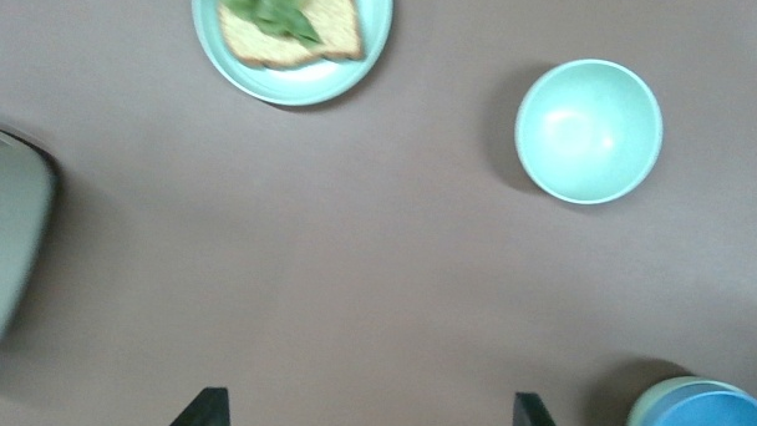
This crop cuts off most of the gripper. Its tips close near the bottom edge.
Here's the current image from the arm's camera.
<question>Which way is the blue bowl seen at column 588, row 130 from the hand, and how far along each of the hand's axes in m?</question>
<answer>0.201 m right, 0.141 m up and 0.345 m forward to get there.</answer>
